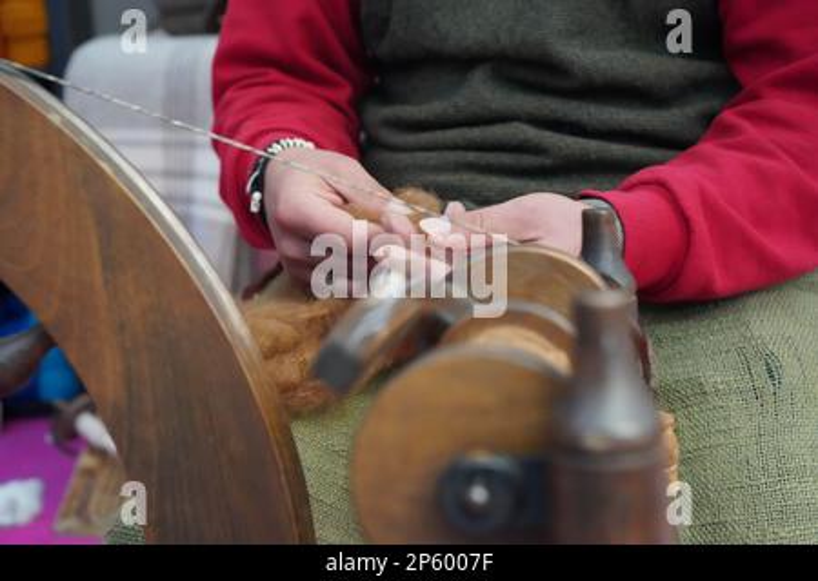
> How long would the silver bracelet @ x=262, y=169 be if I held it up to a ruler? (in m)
0.060
